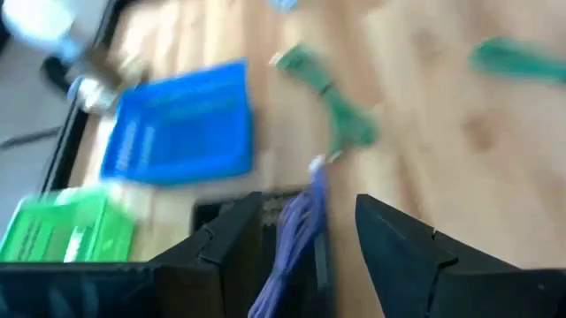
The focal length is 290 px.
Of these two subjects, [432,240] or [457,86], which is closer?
[432,240]

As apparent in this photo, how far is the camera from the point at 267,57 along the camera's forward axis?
0.380 meters

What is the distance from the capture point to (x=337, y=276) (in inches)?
9.36

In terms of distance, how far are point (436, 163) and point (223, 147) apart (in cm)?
22.1

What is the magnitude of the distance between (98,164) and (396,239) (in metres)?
0.409

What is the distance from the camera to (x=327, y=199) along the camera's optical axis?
0.884 feet

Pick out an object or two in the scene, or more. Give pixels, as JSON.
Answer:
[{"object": "purple USB cable", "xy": [296, 231]}]

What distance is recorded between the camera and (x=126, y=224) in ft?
0.979

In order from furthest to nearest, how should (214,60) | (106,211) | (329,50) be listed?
(214,60) → (329,50) → (106,211)

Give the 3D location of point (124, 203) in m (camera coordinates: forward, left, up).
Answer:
(0.334, 0.189, -0.049)

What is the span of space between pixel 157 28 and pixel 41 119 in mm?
1935

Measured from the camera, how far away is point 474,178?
24.2 cm

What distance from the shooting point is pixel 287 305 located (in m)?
0.234

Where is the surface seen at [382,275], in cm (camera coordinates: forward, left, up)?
(8.4, -2.9, -3.4)

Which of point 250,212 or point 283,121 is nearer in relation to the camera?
point 250,212

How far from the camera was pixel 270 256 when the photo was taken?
255mm

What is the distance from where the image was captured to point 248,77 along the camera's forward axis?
0.373 m

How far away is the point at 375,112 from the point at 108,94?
361mm
